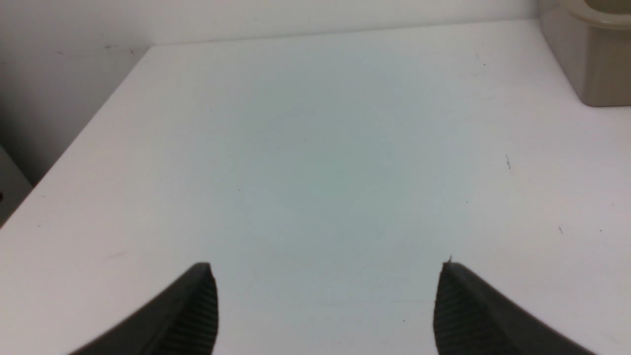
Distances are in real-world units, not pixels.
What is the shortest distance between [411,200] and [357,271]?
0.246 feet

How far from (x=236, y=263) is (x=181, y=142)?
16.8cm

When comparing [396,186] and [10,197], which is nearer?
[396,186]

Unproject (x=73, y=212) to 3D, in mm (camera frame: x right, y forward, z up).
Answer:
(-194, 356, -24)

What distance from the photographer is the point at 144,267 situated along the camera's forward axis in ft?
1.00

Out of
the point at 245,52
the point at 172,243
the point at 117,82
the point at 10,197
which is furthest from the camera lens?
the point at 10,197

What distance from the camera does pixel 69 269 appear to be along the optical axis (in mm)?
310

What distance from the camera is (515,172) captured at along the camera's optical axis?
0.34 metres

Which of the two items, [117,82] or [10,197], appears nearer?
[117,82]

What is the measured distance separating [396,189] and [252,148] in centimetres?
13.7

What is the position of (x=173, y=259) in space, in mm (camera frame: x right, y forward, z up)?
(-99, 308, -53)

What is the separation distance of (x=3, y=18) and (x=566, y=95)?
0.69 m

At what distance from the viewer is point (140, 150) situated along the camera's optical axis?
16.31 inches

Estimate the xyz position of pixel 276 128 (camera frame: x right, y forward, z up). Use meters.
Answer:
(-0.039, 0.419, 0.052)

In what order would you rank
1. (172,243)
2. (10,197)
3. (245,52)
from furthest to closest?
(10,197) → (245,52) → (172,243)

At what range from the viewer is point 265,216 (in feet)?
1.09

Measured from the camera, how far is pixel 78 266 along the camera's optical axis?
12.32 inches

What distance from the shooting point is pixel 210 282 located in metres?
0.11

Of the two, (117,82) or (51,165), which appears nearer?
(117,82)

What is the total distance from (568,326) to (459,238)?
0.08 metres

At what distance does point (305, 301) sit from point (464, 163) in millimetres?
170

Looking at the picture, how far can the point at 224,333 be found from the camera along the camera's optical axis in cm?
26.1

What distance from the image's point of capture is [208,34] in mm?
586
